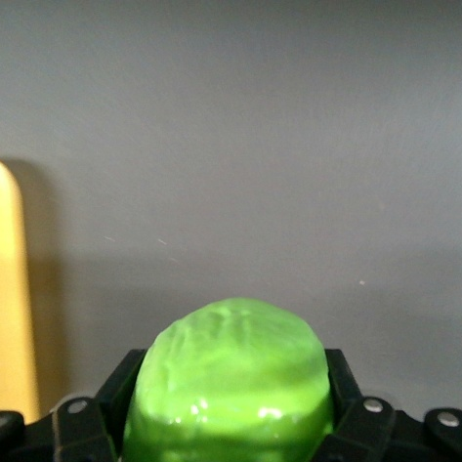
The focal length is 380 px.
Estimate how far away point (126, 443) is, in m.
0.115
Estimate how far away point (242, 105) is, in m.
0.286
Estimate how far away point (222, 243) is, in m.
0.300
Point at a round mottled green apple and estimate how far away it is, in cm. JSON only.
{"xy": [231, 395], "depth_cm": 10.9}
